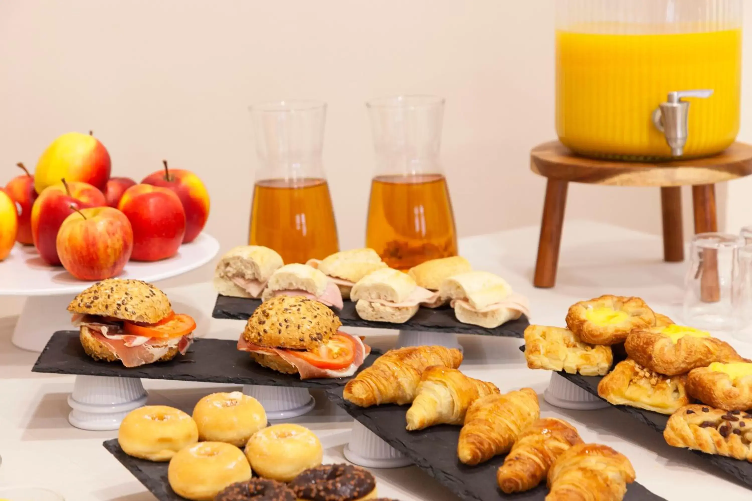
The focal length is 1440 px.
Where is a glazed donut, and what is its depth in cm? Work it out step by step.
Location: (156, 432)
Edge pixels: (117, 436), (197, 429)
Span in pixels = √((197 − 117)² + (436 − 429)²) = 80 px
True span ≈ 6.7 cm
Depth = focal length × true span / span in pixels = 1440 × 6.7 / 80 = 120.6 cm
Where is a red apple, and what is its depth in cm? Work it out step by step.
Location: (59, 213)
Edge pixels: (34, 246), (82, 182)
Span in pixels = √((82 − 34)² + (246 − 182)²) = 80 px
True span ≈ 8.9 cm
Depth = focal length × true span / span in pixels = 1440 × 8.9 / 80 = 160.2 cm
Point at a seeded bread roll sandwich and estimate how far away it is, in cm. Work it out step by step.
Location: (301, 339)
Edge pixels: (247, 324), (364, 358)
Span in pixels = √((364 − 247)² + (358 − 324)²) = 122 px
True span ≈ 11.5 cm
Depth = focal length × true span / span in pixels = 1440 × 11.5 / 122 = 135.7 cm
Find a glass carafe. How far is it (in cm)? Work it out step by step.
Location: (409, 182)
Edge pixels: (404, 97), (413, 265)
Span in pixels = √((413 − 404)² + (265 − 97)²) = 168 px
True span ≈ 19.9 cm
Depth = focal length × true span / span in pixels = 1440 × 19.9 / 168 = 170.6 cm
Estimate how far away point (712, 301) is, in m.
1.69
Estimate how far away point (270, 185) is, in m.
1.69
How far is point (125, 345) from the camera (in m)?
1.37
